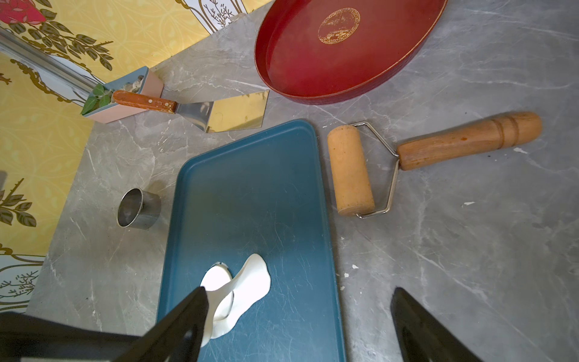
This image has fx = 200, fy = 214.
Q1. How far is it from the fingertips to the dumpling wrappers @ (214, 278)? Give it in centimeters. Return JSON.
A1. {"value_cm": 22.9}

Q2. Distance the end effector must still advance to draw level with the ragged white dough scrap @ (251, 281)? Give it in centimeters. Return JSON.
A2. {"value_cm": 11.5}

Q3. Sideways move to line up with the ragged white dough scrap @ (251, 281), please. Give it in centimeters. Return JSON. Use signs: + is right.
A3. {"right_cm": -5.7}

